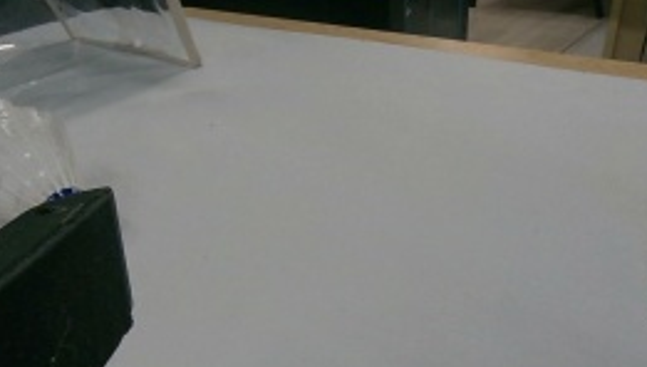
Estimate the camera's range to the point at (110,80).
Somewhere near 47.5 cm.
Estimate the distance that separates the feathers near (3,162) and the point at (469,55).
34.7 cm
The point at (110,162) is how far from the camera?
About 33.9 cm from the camera.
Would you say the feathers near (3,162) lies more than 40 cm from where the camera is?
no
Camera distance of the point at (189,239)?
I'd say 25.8 cm.
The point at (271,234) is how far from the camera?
Approximately 25.4 cm.
